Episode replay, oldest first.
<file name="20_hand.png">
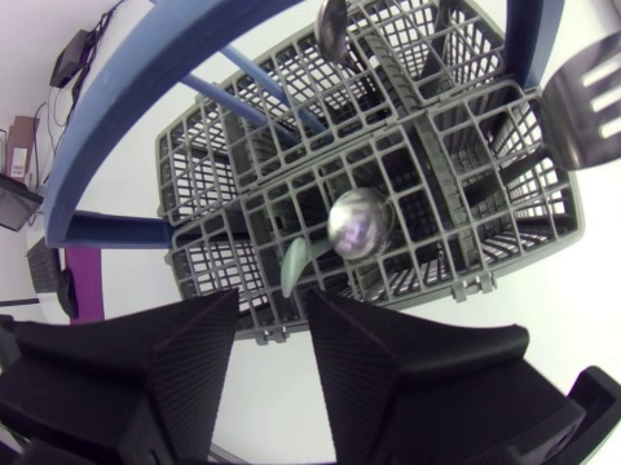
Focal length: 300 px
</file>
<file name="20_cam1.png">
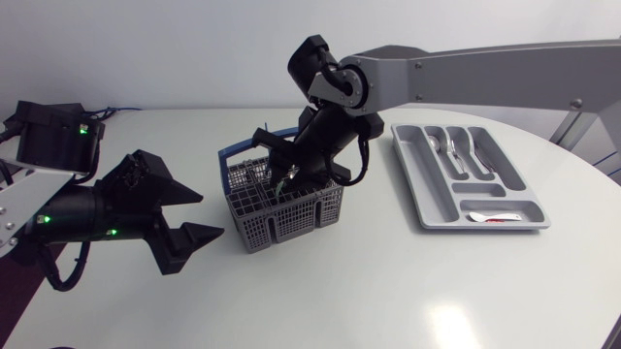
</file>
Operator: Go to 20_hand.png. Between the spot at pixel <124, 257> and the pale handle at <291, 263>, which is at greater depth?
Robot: the spot at pixel <124, 257>
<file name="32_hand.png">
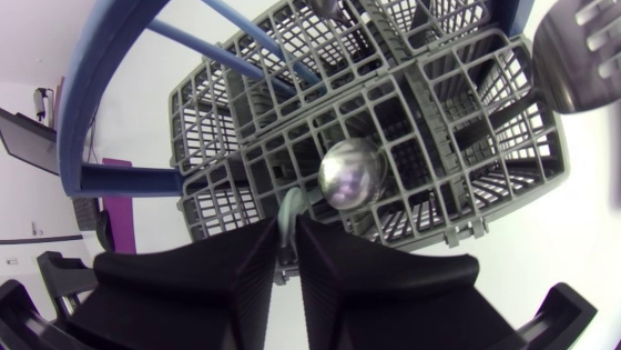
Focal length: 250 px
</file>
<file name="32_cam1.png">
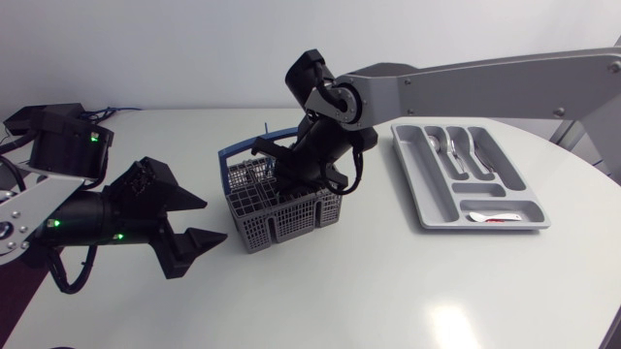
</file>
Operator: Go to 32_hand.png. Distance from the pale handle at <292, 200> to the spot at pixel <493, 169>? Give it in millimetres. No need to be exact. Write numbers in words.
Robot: one hundred seventy-seven millimetres
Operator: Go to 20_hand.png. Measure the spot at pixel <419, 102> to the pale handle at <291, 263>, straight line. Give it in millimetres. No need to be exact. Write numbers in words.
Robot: eighty-six millimetres
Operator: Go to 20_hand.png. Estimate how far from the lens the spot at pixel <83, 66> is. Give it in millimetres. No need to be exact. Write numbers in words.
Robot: five hundred thirty-nine millimetres
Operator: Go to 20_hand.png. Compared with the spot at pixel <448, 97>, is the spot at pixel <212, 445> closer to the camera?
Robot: no
